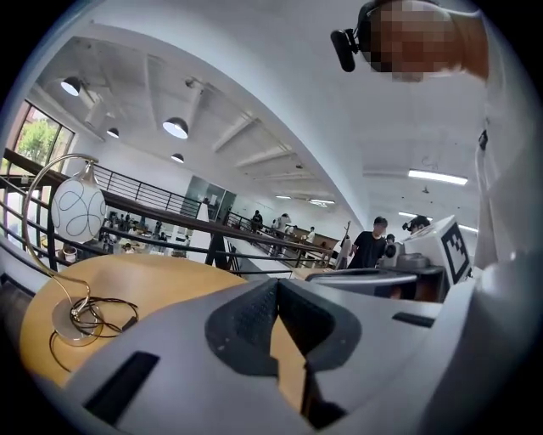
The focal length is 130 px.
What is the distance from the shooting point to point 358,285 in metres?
0.09

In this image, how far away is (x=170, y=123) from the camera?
1576 mm

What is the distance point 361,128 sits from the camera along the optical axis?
6.577 ft

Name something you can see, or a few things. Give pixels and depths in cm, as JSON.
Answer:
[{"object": "dark railing", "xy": [169, 220], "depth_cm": 75.2}]

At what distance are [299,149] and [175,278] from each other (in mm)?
1760

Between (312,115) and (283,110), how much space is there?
0.63m

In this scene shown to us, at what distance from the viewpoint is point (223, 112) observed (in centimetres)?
295.1

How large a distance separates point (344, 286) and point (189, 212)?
6423mm

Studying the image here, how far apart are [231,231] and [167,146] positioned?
5528 mm

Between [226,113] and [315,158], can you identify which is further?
[226,113]

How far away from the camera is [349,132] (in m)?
2.24

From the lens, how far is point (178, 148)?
414.7cm

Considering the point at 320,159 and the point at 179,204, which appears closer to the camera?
the point at 320,159

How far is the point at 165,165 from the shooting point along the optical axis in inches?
167.67

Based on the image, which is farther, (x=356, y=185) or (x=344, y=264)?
(x=356, y=185)

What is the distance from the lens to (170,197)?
454.5cm

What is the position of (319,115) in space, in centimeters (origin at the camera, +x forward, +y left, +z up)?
(160.3, -70.4, 155.5)

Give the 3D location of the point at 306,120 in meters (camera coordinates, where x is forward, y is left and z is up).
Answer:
(1.420, -0.435, 1.261)
